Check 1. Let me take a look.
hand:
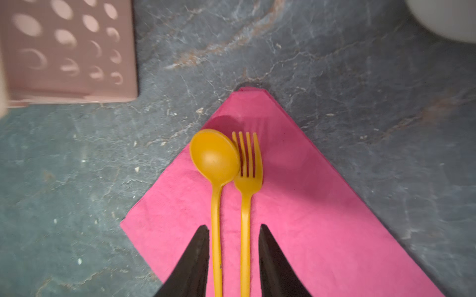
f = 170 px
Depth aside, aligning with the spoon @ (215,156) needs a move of 1.2 cm left and 2.4 cm up.
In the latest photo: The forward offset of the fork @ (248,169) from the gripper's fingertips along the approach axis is 4.3 cm.
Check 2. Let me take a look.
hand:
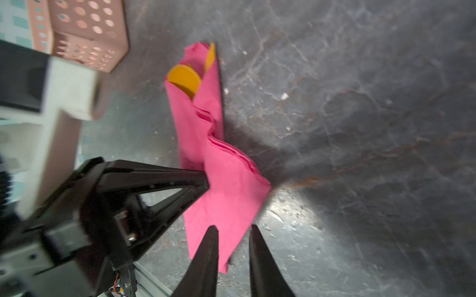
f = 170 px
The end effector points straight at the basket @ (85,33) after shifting 18.1 cm left and 10.7 cm up.
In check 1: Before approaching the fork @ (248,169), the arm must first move 1.3 cm right and 1.3 cm up.
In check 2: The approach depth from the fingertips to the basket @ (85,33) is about 18.0 cm.
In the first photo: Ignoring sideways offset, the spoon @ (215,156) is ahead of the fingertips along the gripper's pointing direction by 4.3 cm.
